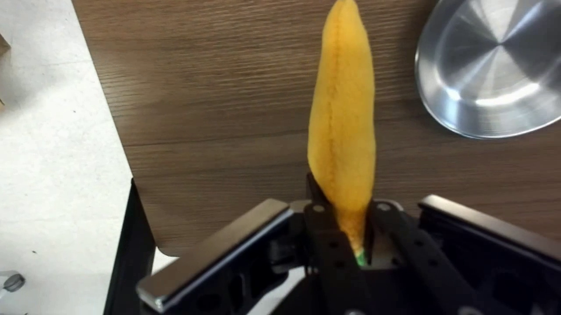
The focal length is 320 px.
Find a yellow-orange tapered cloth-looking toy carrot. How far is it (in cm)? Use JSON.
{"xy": [344, 109], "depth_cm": 13.2}
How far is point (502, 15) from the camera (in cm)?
22.6
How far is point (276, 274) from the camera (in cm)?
12.1
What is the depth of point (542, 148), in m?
0.281
